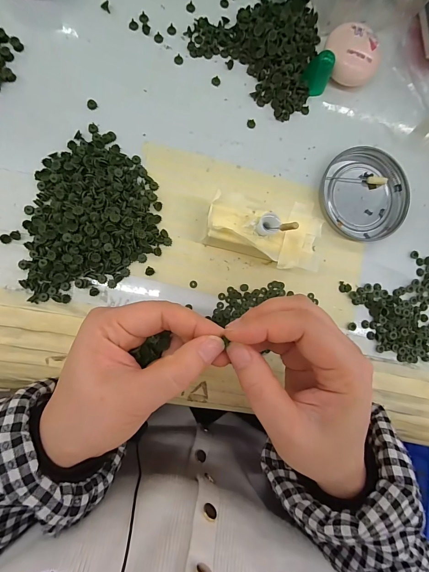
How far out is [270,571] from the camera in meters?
0.185

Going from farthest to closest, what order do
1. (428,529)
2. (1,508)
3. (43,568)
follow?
(428,529) → (1,508) → (43,568)

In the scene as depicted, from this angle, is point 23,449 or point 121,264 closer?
point 23,449

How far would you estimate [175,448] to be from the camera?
0.974ft

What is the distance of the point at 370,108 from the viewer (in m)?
0.268

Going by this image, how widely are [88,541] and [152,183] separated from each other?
9.27 inches

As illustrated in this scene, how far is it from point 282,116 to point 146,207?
141 millimetres

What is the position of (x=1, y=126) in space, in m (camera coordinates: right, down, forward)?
(-0.161, -0.120, 0.225)

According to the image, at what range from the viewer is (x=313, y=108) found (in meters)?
0.260

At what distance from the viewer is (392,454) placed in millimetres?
192

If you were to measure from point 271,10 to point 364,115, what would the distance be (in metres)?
0.117

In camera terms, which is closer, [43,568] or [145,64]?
[43,568]

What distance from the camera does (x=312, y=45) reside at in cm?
25.6

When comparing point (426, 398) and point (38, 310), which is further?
point (426, 398)

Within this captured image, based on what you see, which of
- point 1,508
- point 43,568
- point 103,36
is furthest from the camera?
point 103,36

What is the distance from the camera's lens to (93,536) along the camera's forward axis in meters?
0.169

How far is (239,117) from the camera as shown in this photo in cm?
25.1

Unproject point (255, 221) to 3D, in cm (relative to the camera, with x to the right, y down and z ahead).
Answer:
(3.0, -4.7, 21.6)

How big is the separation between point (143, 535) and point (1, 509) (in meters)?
0.089

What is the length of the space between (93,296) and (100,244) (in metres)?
0.041

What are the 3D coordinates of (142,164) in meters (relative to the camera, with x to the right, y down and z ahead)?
(-0.057, -0.097, 0.237)

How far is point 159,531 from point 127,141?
10.88 inches

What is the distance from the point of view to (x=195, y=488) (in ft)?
0.727
